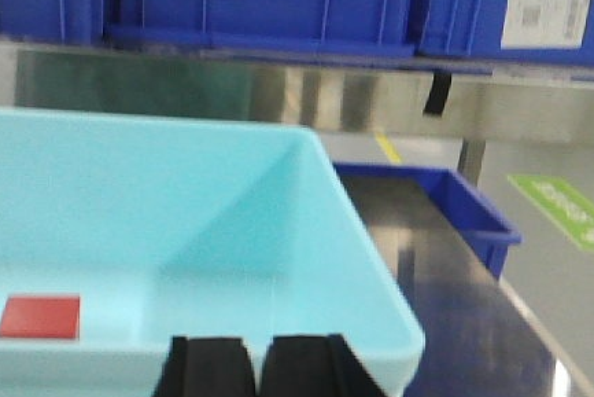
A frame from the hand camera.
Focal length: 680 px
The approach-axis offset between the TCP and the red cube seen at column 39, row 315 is 18 centimeters.
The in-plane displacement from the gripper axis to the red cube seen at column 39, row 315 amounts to 10 centimeters left and 10 centimeters down.
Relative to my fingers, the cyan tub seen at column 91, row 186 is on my left.
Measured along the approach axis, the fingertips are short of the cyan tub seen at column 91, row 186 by 30 centimeters.
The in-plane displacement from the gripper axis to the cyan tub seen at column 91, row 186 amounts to 10 centimeters left and 8 centimeters down.
